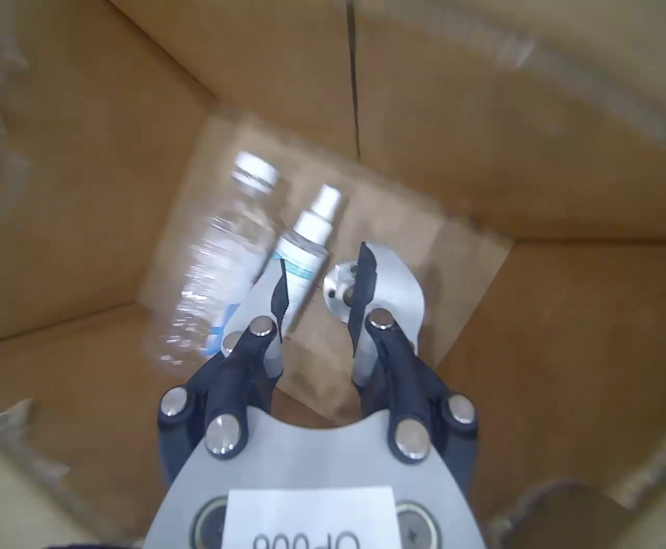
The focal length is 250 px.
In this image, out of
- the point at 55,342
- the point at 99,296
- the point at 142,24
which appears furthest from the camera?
the point at 99,296

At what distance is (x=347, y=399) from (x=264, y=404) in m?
0.173

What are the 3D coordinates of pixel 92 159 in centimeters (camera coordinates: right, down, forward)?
(-15.0, -7.2, 15.7)

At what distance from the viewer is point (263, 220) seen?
21.5 centimetres

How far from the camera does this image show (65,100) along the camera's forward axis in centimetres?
12.7

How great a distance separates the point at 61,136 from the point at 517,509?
0.943 ft

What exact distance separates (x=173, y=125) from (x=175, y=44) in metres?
0.070

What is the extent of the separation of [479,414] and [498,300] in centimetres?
7.9

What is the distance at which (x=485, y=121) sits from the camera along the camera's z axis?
8.1 cm

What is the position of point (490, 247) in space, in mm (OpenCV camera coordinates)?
(133, -15, 189)

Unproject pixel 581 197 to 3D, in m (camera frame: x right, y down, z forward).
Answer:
(0.104, -0.028, 0.090)

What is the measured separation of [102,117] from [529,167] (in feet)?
0.771

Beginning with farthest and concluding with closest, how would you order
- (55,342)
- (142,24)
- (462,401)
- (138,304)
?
(138,304) > (55,342) > (142,24) > (462,401)

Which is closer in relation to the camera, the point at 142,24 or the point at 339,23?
the point at 339,23

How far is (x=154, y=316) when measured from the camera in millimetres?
244

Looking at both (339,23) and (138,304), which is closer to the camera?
(339,23)

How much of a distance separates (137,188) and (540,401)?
29.3 cm

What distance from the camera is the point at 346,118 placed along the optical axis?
0.133 metres

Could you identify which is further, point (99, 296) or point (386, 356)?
point (99, 296)

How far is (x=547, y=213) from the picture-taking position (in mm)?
118

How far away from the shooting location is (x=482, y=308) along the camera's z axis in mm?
185

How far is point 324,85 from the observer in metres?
0.111

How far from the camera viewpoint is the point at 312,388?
0.750 feet
